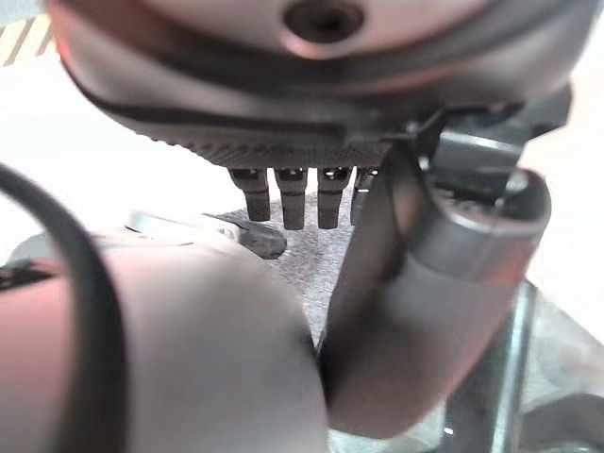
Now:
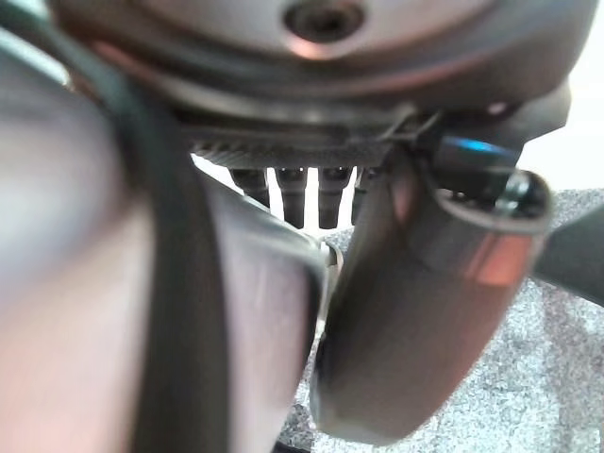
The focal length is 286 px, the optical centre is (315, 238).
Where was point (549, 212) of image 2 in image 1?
on the gripper
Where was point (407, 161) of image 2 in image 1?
on the gripper
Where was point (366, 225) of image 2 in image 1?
on the gripper
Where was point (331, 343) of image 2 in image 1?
on the gripper
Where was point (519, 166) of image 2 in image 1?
on the gripper
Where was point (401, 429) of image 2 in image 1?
on the gripper
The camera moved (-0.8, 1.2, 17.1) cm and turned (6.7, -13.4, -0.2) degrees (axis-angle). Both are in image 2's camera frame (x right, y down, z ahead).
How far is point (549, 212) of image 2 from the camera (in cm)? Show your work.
In image 1: it moves with the camera, so can't triangulate
Depth: about 5.3 cm
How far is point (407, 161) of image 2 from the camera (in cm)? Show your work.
In image 1: it moves with the camera, so can't triangulate
Depth: about 6.0 cm
